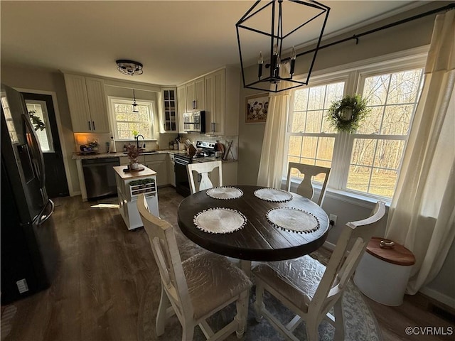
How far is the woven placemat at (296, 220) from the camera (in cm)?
133.2
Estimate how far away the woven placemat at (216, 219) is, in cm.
130.9
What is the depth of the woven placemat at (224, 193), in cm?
184.1
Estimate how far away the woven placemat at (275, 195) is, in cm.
182.5
